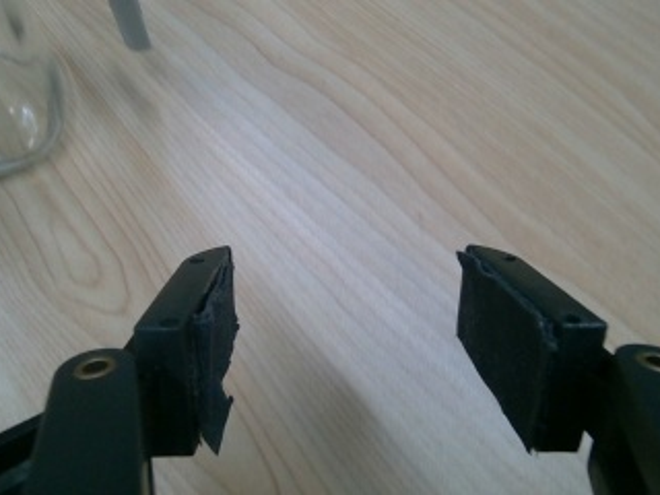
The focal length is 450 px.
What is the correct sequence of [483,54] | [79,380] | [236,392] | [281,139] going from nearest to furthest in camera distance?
[79,380]
[236,392]
[281,139]
[483,54]

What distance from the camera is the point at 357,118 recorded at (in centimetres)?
19.3

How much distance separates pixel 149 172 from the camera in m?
0.17

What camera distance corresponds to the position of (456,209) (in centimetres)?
18.0

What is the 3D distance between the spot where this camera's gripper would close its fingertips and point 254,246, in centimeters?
5.7

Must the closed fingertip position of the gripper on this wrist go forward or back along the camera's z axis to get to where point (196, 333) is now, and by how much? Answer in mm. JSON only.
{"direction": "back", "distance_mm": 40}

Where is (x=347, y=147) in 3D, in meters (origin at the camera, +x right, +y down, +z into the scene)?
(0.007, -0.041, 0.186)

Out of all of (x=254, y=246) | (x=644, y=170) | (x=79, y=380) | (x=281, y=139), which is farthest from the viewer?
(x=644, y=170)

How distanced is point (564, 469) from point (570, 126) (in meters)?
0.15

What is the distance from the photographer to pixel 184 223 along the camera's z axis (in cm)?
16.0

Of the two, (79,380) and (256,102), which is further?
(256,102)

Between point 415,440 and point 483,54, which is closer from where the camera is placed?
point 415,440

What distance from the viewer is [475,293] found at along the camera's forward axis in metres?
0.09

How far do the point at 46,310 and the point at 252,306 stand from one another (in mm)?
66

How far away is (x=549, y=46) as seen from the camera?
0.769 feet

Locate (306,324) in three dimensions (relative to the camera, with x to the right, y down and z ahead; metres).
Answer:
(-0.008, 0.026, 0.151)

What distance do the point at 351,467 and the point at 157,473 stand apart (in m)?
0.06

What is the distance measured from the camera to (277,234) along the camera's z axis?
16.4cm

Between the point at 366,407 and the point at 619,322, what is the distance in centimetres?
10.2

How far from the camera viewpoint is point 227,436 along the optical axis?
0.433 feet

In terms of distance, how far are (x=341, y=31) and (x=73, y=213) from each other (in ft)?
0.48

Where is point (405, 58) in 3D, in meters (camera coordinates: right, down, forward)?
(0.036, -0.090, 0.215)

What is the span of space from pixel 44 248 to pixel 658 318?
223 mm

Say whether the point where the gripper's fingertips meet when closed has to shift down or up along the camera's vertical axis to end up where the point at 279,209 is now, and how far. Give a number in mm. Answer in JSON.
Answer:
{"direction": "up", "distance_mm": 21}

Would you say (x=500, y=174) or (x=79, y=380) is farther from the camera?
(x=500, y=174)

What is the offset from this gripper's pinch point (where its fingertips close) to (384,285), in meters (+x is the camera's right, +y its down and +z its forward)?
(0.015, 0.007, 0.049)

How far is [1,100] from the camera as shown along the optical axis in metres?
0.17
